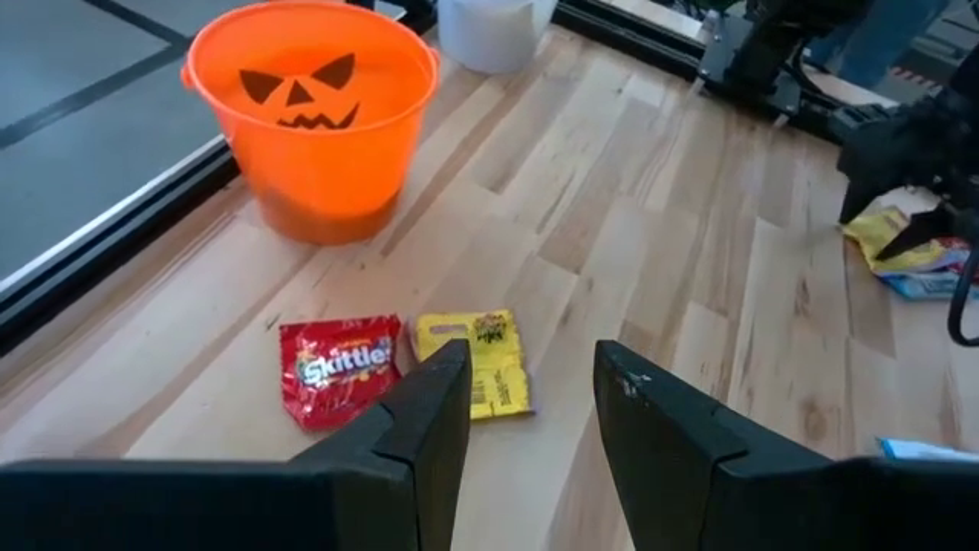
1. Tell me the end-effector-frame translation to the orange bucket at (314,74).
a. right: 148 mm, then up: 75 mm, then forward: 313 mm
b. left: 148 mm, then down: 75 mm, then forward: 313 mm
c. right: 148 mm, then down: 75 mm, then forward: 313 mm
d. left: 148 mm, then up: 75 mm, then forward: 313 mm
d.
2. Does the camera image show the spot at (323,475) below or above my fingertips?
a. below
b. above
a.
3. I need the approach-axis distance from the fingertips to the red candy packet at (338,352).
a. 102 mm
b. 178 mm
b.
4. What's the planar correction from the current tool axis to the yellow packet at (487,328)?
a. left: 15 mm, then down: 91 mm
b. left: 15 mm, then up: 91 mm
a.
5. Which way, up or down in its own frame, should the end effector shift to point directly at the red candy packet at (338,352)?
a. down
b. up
a.
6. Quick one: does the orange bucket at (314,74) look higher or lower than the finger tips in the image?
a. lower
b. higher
b.
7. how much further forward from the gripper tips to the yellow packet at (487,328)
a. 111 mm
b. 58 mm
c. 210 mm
c.
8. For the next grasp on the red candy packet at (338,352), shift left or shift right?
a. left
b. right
a.
